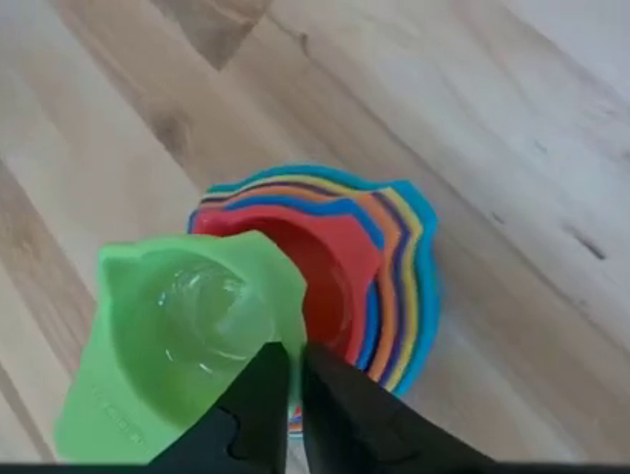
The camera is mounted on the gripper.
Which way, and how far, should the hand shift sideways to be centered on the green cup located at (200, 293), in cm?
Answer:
Roughly 2.3 cm left for the green cup located at (200, 293).
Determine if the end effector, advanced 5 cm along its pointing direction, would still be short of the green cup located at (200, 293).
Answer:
no
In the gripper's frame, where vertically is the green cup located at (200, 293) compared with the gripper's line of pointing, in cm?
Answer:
Around 0.6 cm up, I think.
